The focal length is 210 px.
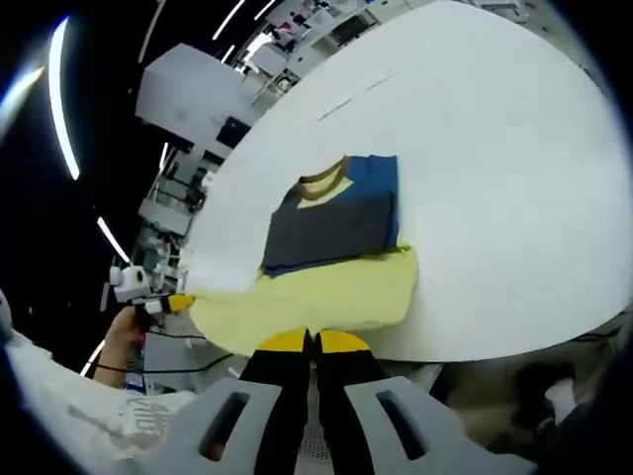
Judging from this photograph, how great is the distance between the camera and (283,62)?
1790 millimetres

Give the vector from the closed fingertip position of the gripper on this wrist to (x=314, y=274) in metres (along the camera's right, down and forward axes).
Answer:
(-0.008, 0.004, 0.209)

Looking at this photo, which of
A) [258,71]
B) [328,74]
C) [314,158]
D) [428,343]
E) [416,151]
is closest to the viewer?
[428,343]

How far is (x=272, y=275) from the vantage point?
0.428 meters

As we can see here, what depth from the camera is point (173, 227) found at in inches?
252.45

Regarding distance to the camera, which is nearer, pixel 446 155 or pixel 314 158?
pixel 446 155

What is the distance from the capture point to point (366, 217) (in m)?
0.294

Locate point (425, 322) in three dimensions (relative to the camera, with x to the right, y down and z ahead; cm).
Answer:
(12.5, 9.2, 19.3)

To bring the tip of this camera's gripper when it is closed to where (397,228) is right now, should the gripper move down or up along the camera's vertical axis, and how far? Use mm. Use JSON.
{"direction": "up", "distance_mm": 68}

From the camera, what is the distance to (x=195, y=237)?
1420 mm

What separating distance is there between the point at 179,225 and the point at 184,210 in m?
0.579

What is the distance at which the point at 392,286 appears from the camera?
0.230m

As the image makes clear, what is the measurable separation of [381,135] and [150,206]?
24.519 ft

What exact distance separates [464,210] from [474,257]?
0.193ft

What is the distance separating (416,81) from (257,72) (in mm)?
2616

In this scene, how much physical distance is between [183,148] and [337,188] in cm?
386.4

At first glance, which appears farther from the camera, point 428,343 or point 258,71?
point 258,71

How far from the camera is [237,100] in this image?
2458mm

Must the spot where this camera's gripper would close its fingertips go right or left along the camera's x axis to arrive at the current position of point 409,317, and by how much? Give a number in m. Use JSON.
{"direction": "right", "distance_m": 0.100}

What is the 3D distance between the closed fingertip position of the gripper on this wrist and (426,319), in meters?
0.136

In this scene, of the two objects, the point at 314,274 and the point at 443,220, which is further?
the point at 314,274

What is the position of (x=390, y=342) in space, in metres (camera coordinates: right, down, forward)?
(0.092, 0.124, 0.213)

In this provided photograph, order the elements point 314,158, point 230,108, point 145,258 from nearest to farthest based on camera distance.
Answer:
point 314,158 < point 230,108 < point 145,258

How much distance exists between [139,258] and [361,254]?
745.1 centimetres

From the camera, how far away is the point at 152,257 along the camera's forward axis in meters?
5.417

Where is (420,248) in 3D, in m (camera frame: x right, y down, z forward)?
(0.131, 0.013, 0.229)

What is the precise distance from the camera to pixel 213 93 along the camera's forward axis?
2.210m
